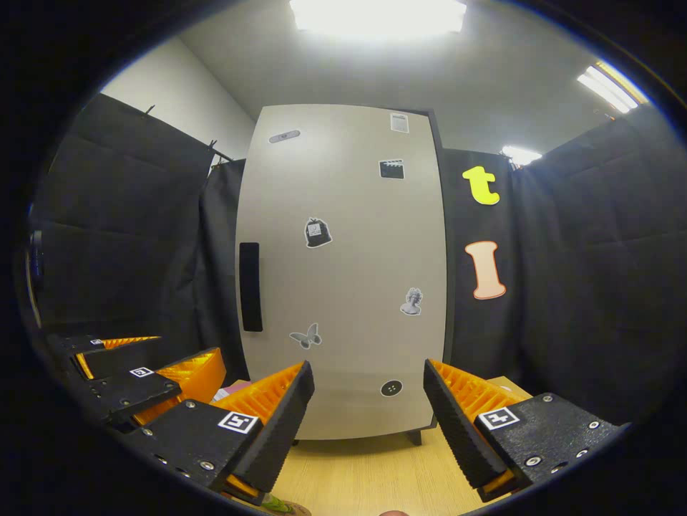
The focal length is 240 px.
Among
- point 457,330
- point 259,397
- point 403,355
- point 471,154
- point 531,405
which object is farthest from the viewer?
point 471,154

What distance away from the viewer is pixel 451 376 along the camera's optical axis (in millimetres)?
108

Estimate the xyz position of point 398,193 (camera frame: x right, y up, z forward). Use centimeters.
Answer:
(9.1, 12.4, 36.9)

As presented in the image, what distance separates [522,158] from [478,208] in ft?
2.070

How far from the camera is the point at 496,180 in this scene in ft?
3.387

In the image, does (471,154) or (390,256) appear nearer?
(390,256)

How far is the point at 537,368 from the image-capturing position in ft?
2.141

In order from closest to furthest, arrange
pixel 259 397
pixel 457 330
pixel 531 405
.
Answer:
pixel 531 405 < pixel 259 397 < pixel 457 330

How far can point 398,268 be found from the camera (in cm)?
35.7

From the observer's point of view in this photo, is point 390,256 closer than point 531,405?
No

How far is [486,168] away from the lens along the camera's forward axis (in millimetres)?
1063

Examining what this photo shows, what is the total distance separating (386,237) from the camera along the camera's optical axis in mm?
358

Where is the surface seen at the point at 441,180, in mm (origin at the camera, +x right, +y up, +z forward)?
(184, 168, 386)

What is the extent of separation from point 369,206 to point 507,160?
1.373 metres

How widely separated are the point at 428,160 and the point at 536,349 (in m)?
1.031

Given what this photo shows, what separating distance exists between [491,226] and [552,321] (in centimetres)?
60.9

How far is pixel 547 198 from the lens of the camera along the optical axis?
771 millimetres

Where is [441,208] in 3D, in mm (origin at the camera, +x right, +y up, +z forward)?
(177, 104, 380)

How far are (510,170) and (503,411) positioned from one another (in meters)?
1.524

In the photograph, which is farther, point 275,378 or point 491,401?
point 275,378

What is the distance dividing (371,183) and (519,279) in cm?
95.6

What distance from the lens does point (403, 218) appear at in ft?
1.201

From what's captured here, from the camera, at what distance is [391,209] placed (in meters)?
0.363
